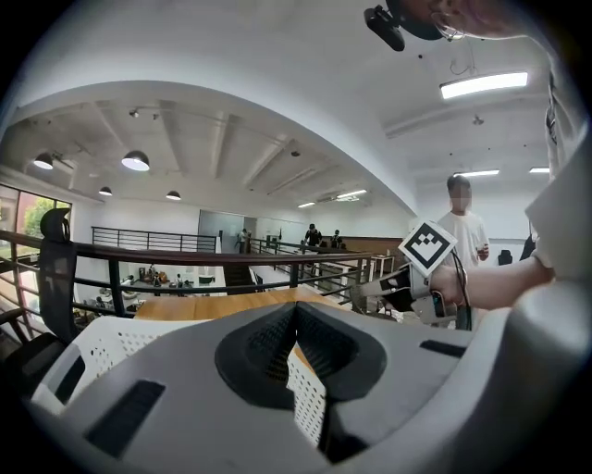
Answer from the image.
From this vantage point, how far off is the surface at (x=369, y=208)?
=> About 16.5 feet.
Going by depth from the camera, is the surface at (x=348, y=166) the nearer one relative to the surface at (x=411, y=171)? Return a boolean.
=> True
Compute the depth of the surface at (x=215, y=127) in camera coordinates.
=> About 8.9 feet.
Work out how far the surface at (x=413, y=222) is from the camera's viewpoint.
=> About 12.5 feet.
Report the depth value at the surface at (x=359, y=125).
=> About 5.7 feet.
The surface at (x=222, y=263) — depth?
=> About 2.7 feet.
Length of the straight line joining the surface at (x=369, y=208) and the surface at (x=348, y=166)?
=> About 13.3 feet.
